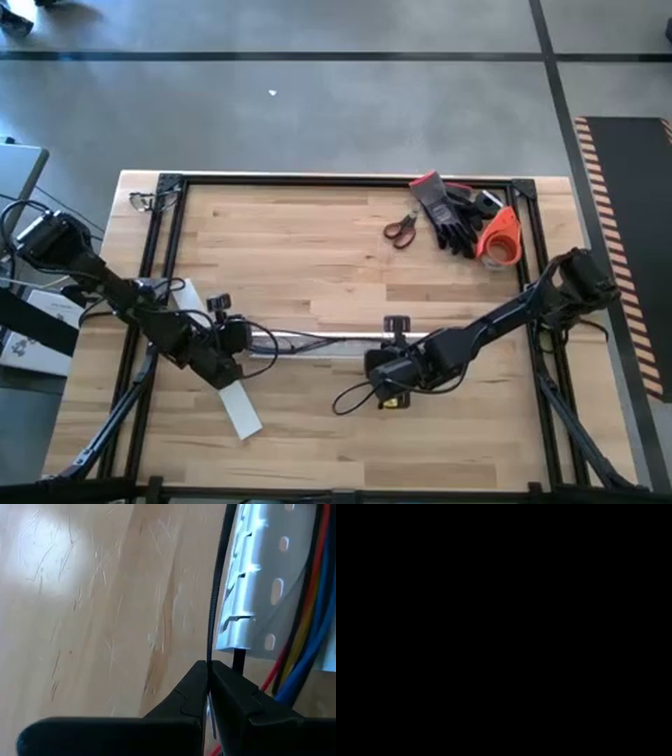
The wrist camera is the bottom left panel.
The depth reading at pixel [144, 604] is 15.1 centimeters.
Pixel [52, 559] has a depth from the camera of 19.9 centimeters.
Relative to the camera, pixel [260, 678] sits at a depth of 11.2 centimeters.
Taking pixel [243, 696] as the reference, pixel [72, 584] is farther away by 11.5 centimeters.
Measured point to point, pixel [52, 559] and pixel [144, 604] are 10.5 centimeters apart.
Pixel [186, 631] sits 13.5 centimeters from the camera.
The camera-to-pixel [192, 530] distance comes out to 14.9 centimeters.
